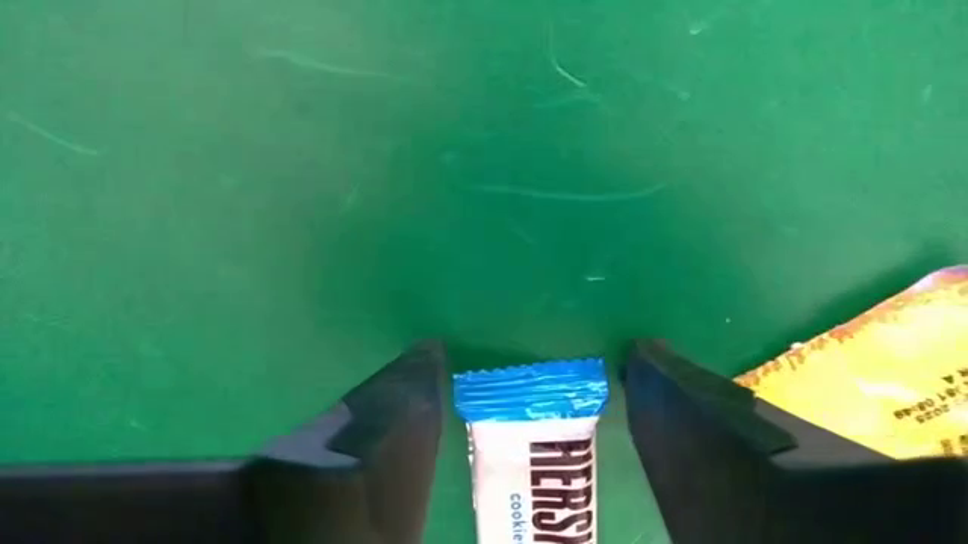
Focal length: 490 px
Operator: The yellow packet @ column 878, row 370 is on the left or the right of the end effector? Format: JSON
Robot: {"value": "right"}
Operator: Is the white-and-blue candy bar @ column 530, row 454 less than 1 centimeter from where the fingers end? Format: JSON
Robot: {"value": false}
